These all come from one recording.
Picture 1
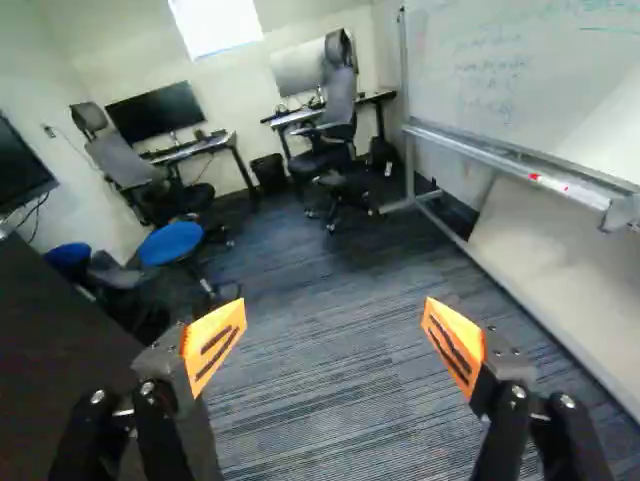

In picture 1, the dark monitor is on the left.
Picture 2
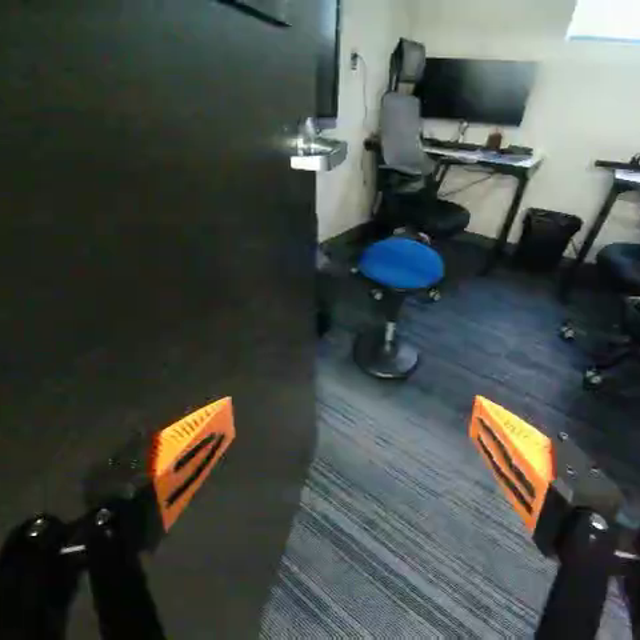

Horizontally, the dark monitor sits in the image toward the right.
